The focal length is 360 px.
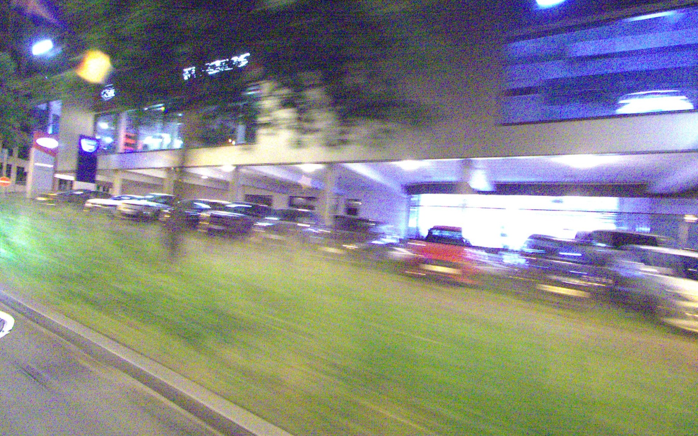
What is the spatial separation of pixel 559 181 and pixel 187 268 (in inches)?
747

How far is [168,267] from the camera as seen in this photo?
196 inches

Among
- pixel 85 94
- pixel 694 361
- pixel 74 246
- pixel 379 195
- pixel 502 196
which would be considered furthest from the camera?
pixel 379 195

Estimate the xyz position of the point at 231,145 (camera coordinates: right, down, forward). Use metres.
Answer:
(-6.16, -4.07, 18.52)

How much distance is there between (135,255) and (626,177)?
19041 mm

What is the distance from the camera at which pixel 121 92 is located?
6366mm

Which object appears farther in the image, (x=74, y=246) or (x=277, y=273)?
(x=74, y=246)

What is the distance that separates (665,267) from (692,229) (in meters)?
14.6

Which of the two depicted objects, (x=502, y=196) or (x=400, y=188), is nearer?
(x=502, y=196)

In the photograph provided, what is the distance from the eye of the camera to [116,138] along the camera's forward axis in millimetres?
24866

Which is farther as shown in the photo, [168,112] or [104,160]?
[104,160]

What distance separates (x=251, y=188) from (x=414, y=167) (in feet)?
53.0

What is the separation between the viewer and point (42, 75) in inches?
233

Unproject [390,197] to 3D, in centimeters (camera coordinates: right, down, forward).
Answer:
(323, -237, 2885)

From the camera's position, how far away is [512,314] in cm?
663

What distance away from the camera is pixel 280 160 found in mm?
16915

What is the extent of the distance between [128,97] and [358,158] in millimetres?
8660

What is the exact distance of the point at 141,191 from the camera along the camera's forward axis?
1643 inches

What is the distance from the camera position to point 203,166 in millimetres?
19742

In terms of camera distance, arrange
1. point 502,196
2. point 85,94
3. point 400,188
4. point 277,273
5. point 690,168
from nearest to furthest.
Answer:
point 277,273, point 85,94, point 690,168, point 502,196, point 400,188

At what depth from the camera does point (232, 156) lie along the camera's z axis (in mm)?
18590

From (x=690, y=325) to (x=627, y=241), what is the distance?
24.0ft

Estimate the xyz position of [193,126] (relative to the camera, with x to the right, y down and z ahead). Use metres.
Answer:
(-2.35, -1.45, 5.36)
